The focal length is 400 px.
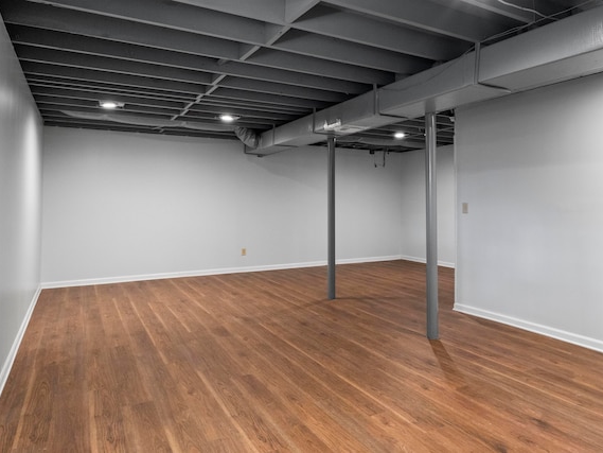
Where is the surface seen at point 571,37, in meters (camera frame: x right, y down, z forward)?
(1.62, -1.13, 2.37)

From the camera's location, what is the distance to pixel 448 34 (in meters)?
2.72

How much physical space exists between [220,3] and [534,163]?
317 cm

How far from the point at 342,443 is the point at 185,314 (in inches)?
116

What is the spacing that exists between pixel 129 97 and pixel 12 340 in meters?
2.77

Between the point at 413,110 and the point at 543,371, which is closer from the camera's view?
the point at 543,371

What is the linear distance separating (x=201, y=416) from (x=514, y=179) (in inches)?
141

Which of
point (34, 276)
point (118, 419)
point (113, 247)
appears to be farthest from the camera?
point (113, 247)

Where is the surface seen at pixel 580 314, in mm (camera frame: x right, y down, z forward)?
(2464, 778, 3491)

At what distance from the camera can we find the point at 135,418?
7.65ft

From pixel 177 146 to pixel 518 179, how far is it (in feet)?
17.4

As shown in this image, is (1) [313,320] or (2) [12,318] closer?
(2) [12,318]

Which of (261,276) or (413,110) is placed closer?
(413,110)

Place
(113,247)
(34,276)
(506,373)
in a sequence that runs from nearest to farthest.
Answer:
(506,373) → (34,276) → (113,247)

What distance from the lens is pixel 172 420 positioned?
2.30m

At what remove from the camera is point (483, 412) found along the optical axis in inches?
92.9

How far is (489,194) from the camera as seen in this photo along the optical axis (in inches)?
168

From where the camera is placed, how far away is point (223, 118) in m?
5.56

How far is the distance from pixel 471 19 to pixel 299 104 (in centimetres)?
241

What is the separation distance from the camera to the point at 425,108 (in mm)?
3681

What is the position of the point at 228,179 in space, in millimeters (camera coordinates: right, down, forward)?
(-1338, -854, 7333)

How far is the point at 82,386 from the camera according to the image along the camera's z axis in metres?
2.75

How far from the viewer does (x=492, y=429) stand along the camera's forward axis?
85.6 inches
